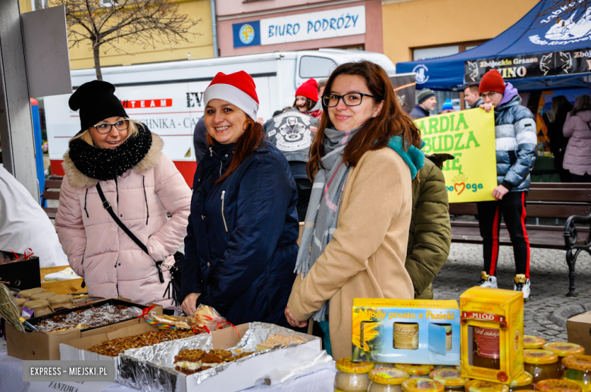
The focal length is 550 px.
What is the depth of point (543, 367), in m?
1.52
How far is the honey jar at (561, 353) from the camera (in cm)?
157.3
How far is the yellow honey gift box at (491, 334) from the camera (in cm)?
142.5
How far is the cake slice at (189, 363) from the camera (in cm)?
184.5
